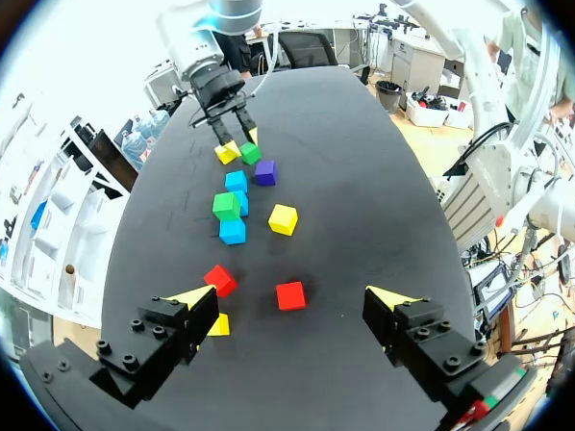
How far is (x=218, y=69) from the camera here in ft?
0.919

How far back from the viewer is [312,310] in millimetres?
237

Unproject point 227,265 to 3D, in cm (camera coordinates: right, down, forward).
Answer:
(-9.0, 7.4, 28.6)

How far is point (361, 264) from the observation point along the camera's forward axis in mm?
258

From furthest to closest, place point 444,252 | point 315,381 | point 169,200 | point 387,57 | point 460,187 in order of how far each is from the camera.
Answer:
point 387,57, point 460,187, point 169,200, point 444,252, point 315,381

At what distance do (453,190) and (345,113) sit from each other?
438 millimetres

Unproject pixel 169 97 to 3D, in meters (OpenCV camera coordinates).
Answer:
(-1.827, -1.816, 2.348)

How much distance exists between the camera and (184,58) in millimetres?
245

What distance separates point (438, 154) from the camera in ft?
4.323

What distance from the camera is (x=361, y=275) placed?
0.250 metres

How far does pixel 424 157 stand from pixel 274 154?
150.9 cm

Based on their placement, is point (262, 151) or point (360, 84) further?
point (360, 84)

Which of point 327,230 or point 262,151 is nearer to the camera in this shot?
point 327,230

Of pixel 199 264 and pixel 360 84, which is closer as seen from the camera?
pixel 199 264

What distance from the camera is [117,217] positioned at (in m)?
1.242

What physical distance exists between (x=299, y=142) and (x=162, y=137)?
18.59 inches

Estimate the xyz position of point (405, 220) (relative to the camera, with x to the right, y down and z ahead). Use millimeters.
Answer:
(183, 8, 277)

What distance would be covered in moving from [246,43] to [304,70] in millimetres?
1093

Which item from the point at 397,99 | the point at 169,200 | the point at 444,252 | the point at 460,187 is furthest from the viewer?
the point at 397,99

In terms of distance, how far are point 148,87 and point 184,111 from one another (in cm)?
254.4

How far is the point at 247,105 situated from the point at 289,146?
0.839 ft

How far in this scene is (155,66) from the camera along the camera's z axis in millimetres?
1925

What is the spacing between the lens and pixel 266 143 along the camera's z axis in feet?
1.355
